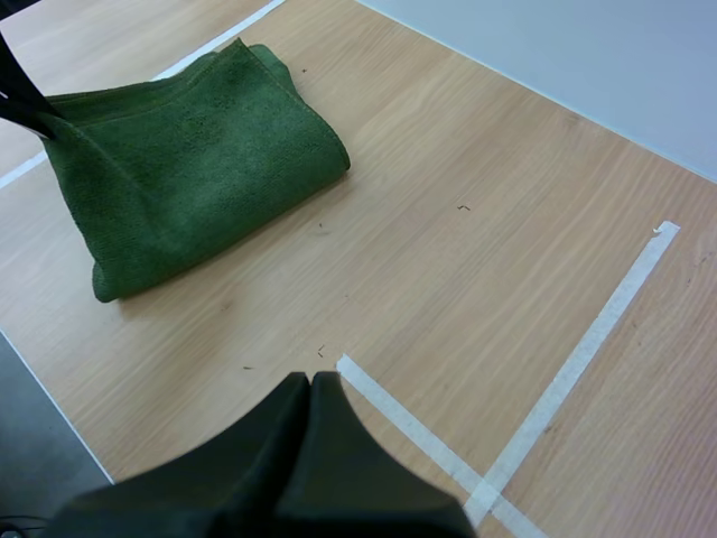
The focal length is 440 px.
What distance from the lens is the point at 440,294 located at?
0.306 m

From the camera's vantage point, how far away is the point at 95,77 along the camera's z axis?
0.428m

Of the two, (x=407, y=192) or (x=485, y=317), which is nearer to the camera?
(x=485, y=317)

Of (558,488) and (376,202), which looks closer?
(558,488)

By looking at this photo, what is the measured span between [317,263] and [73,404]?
0.186 meters

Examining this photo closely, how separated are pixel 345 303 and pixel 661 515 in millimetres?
222

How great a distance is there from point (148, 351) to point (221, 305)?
0.057m

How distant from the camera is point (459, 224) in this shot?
1.088 feet

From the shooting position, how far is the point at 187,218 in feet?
1.032

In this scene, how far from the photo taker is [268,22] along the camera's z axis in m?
0.456

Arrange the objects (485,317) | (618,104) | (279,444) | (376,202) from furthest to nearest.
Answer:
(618,104), (376,202), (485,317), (279,444)

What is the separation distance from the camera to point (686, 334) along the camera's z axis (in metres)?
0.285

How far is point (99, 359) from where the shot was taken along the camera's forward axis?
0.295 meters

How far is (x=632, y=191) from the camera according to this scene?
33.9cm

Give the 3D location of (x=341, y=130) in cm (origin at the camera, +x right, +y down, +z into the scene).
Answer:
(-1.9, -12.5, 38.1)

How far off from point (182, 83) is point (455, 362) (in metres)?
0.322

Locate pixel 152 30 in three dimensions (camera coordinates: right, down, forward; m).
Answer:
(-0.225, -0.258, 0.459)

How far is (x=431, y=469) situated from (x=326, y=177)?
21.9 centimetres

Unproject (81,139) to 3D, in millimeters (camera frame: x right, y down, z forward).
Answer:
(-192, -91, 293)

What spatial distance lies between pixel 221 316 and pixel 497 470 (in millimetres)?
205

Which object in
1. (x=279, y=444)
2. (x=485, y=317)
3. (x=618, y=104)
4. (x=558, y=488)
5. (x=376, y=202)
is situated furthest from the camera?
(x=618, y=104)

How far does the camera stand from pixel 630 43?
415mm

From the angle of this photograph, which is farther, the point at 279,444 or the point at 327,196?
the point at 327,196
